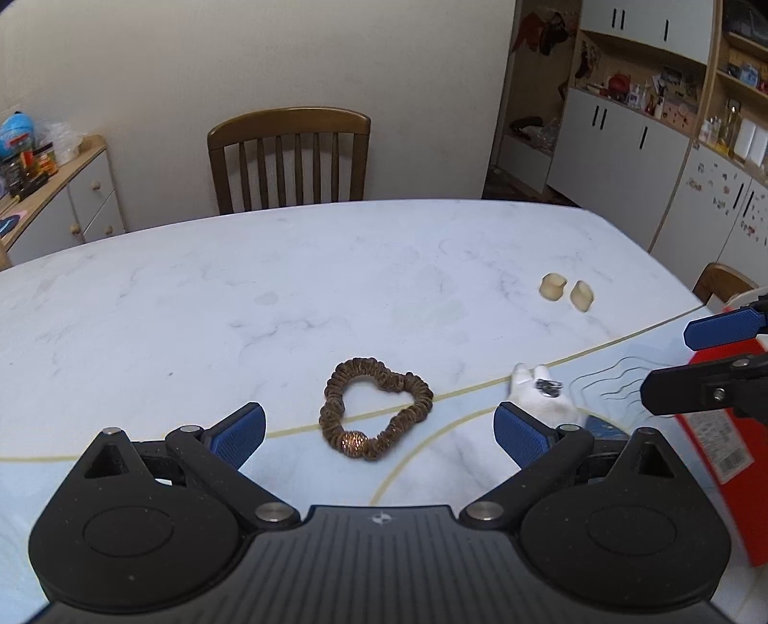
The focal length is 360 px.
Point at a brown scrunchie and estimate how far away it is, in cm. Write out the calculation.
Pixel: (417, 408)
Opposite edges: (323, 393), (413, 428)
Size in the image = √((413 − 323)² + (428 − 393)²) = 97 px
Physical size ≈ 6.1 cm
Distance = focal length × physical size ÷ size in the image = 360 × 6.1 ÷ 97 = 22.6 cm
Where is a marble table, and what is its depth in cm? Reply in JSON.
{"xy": [335, 268], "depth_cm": 34.0}
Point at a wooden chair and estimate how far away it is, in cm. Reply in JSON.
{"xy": [290, 122], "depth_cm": 84.5}
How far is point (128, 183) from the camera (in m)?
0.821
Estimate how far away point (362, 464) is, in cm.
20.0
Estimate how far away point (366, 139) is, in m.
0.922
